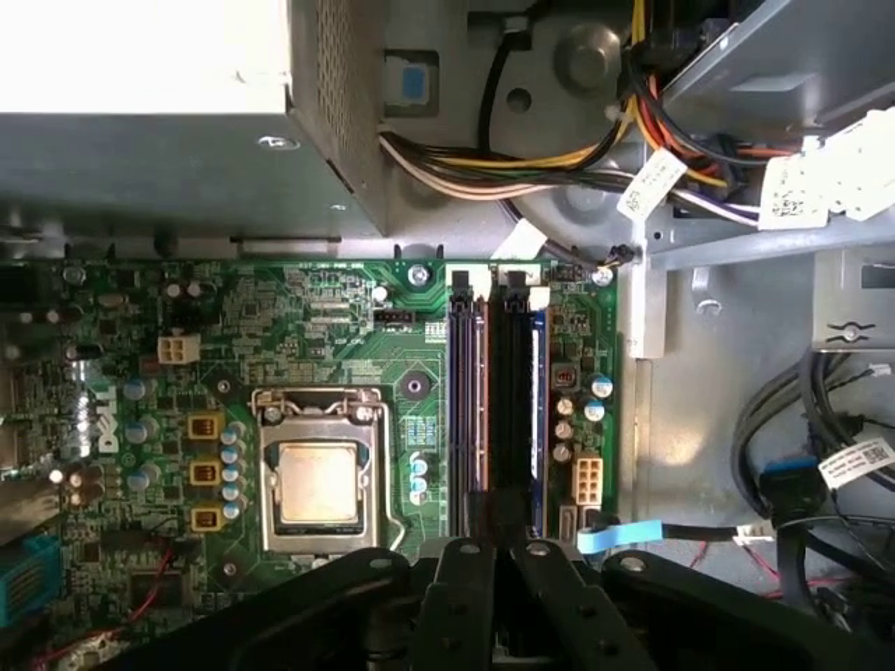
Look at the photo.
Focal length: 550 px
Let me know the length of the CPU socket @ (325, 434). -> ~67 millimetres
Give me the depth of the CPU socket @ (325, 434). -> ~215 millimetres
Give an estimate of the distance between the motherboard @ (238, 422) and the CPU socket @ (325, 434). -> ~35 millimetres
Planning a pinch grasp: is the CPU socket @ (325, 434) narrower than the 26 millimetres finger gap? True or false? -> False
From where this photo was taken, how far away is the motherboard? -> ~217 millimetres
